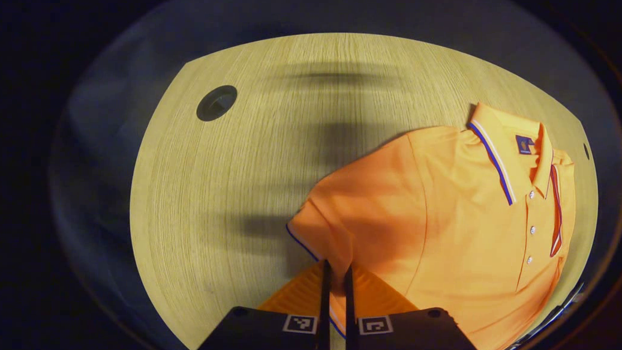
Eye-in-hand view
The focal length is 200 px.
Q1. Which is closest to the camera between the orange polo shirt at (453, 217) and pixel (219, 119)?
A1. Should be the orange polo shirt at (453, 217).

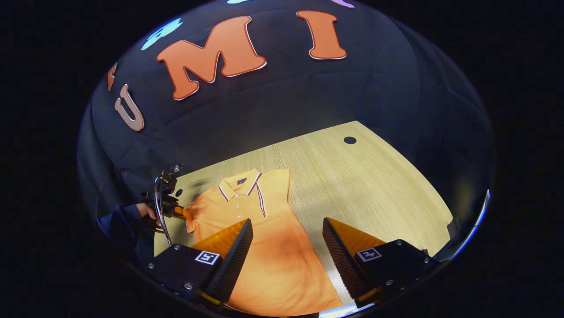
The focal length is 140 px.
Q2. Which is closest to the camera between pixel (346, 196) and the shirt at (268, 252)?
A2. Should be the shirt at (268, 252).

